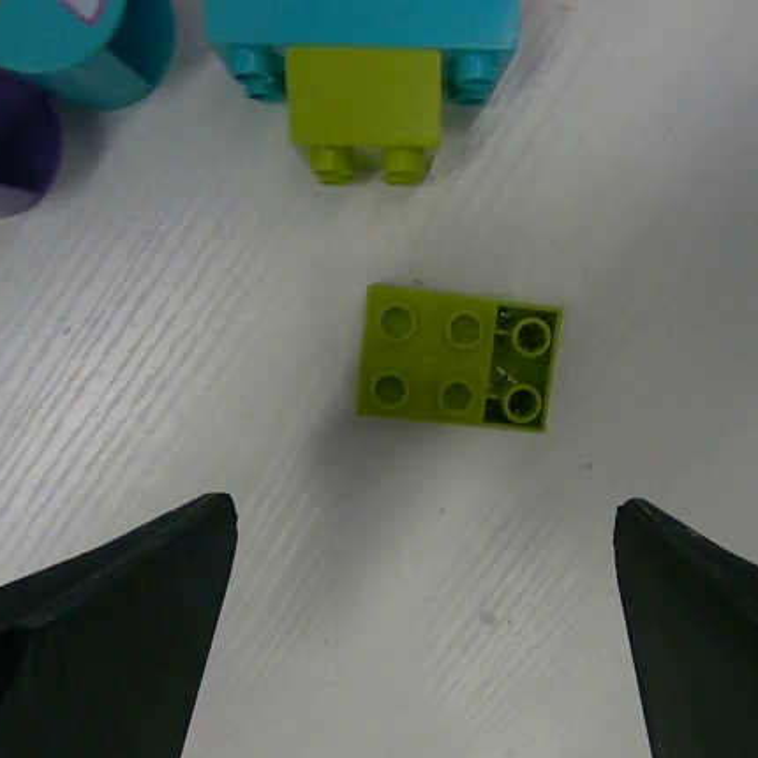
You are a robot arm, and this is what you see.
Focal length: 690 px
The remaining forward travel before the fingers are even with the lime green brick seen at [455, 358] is 4 centimeters.
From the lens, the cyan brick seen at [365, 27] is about 14 centimeters away.
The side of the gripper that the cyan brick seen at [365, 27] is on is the left.
